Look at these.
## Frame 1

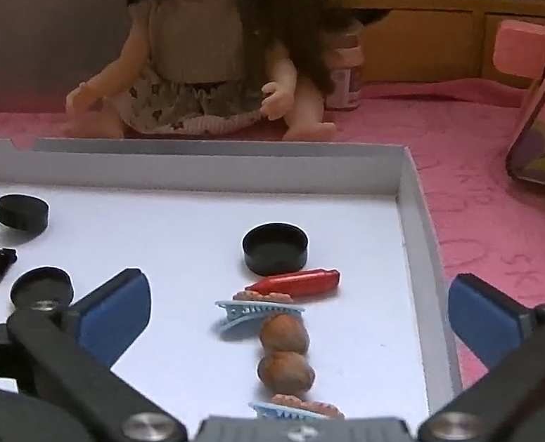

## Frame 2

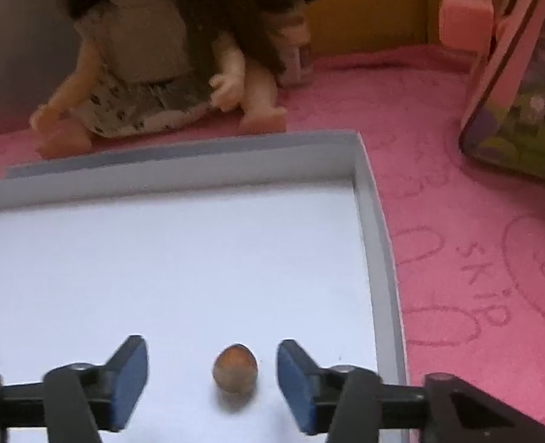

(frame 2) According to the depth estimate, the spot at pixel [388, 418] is 0.087 m from the camera.
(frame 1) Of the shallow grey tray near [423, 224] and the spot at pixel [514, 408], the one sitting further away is the shallow grey tray near [423, 224].
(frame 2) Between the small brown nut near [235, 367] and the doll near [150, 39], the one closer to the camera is the small brown nut.
